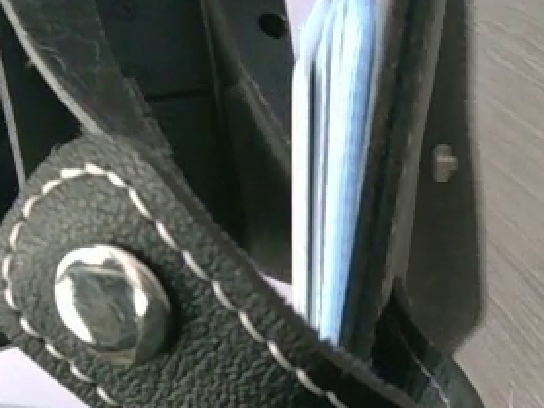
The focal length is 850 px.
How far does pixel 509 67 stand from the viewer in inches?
22.14

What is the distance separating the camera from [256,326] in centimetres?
7.2

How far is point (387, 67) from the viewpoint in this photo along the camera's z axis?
3.71 inches

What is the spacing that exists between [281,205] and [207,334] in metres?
0.119

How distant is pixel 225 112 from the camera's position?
21.5cm

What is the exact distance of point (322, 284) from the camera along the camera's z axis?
9.4 centimetres

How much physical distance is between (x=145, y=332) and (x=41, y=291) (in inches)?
0.46

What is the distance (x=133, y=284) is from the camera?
0.076 metres

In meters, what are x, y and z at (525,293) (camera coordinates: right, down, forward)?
(0.141, 0.050, 0.454)

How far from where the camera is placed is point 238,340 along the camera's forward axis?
72 mm

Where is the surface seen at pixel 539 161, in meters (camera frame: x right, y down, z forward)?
(0.157, -0.025, 0.486)

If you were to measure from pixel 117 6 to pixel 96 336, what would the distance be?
15.2 cm

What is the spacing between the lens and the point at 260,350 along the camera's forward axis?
71 millimetres

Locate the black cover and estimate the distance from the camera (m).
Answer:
(410, 114), 0.095 m
